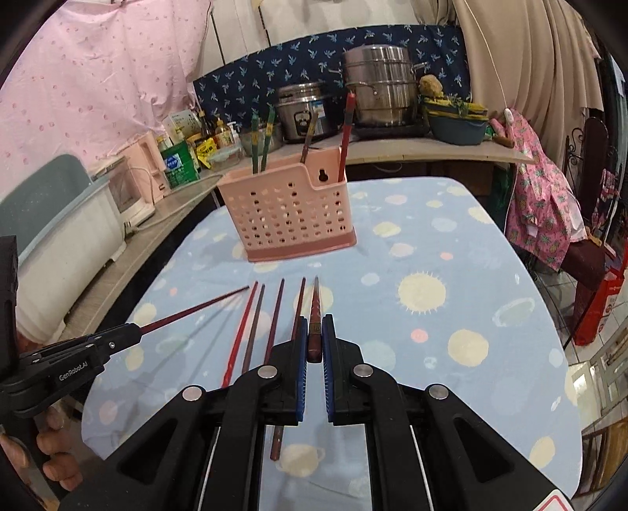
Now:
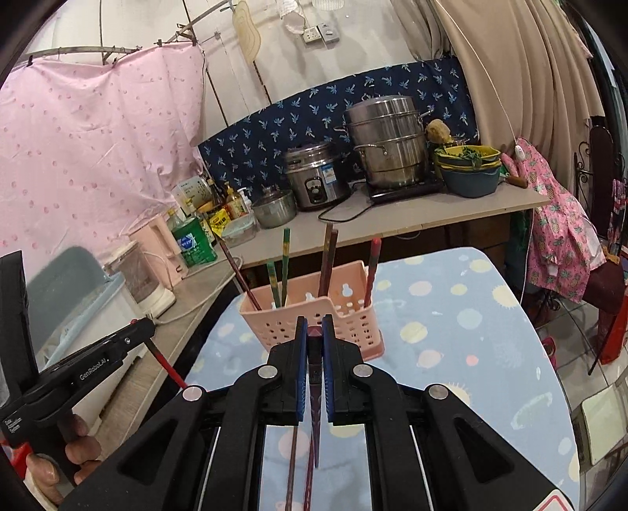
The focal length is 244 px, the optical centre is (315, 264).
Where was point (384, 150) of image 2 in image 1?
[374, 90]
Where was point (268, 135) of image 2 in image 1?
[264, 74]
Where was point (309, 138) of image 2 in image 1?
[304, 79]
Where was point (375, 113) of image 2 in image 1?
[370, 57]
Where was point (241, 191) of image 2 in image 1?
[231, 125]
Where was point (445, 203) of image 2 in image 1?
[428, 144]
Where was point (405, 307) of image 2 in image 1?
[380, 211]
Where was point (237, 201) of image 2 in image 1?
[225, 132]
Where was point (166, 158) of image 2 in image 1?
[161, 89]
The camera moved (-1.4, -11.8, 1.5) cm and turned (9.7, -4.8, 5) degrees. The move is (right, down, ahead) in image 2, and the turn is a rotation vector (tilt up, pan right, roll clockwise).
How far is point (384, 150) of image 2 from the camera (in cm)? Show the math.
Match in image 1: (374, 90)
Lens distortion: too large to triangulate
Depth ≈ 71.8 cm
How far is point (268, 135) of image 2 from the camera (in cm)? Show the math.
Match in image 1: (264, 74)
Lens distortion: too large to triangulate
Depth ≈ 108.7 cm
